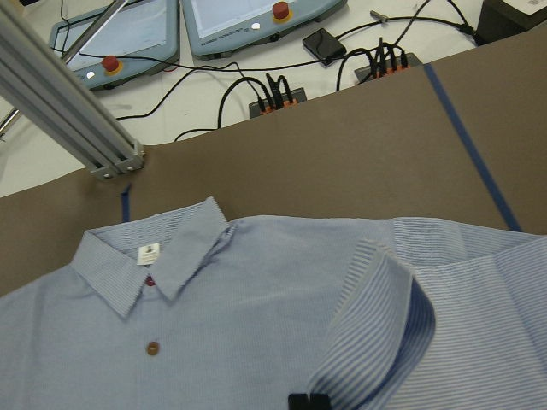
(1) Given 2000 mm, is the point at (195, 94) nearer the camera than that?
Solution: Yes.
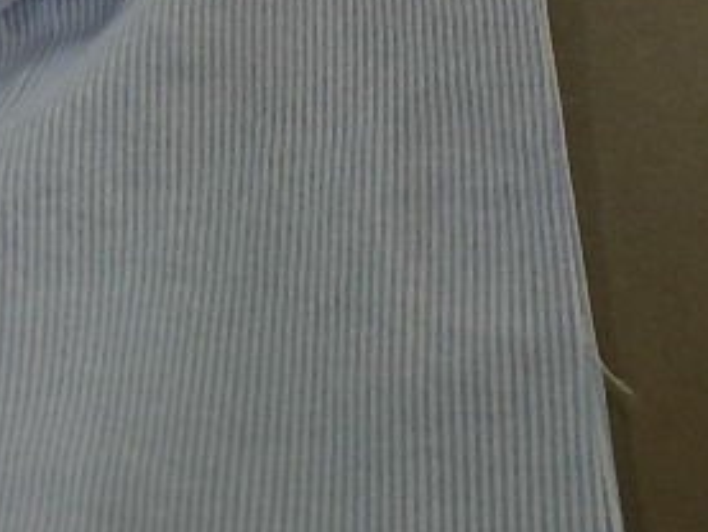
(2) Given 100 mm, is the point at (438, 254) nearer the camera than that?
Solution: No.
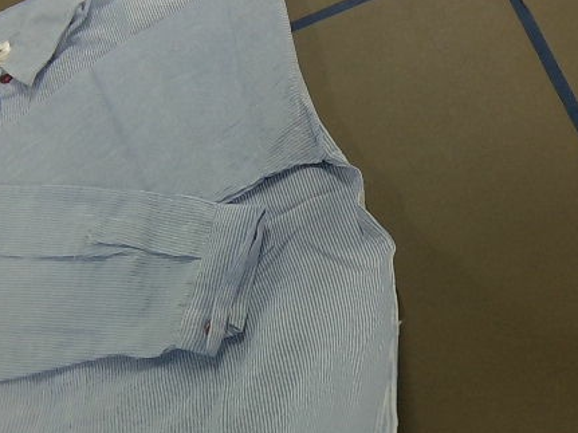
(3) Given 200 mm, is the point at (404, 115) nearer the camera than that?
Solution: No.
